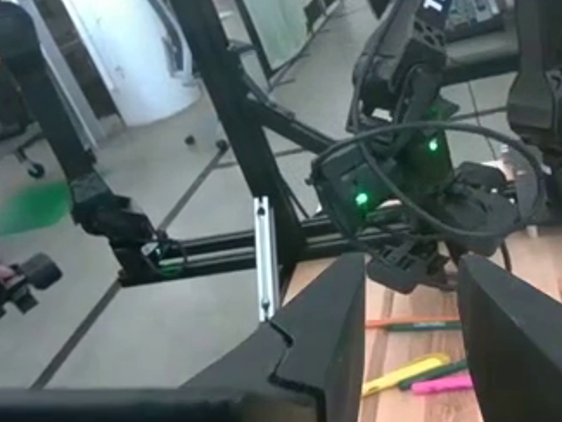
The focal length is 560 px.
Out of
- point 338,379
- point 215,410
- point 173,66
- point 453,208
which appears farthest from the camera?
point 173,66

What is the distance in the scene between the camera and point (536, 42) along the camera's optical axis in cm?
52.8

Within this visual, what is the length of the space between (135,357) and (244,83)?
6.110ft

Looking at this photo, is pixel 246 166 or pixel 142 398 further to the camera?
pixel 246 166

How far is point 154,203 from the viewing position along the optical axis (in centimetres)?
350.9

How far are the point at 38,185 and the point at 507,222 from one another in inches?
183.58

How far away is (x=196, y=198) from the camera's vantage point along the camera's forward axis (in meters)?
3.36

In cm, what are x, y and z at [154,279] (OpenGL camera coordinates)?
(-18.2, -10.0, -86.9)

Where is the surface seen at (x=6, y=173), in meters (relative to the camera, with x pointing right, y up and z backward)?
(-2.393, 0.337, -5.289)

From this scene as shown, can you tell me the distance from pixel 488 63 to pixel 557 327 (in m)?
1.09

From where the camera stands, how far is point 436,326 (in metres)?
0.57

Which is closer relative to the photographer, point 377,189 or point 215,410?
point 215,410

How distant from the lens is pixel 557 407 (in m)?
0.06

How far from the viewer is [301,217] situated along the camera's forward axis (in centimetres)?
80.9

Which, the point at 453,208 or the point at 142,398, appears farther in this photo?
the point at 453,208

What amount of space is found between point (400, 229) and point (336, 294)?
18.67 inches

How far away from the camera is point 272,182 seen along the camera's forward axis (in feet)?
2.35

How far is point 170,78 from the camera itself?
480.0cm

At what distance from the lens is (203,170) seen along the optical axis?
368.2cm

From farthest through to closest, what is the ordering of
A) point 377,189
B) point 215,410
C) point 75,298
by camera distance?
1. point 75,298
2. point 377,189
3. point 215,410

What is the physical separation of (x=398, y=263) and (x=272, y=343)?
0.48 m

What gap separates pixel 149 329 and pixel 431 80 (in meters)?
2.16

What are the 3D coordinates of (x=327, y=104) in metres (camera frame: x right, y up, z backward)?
(0.342, 0.762, -3.994)
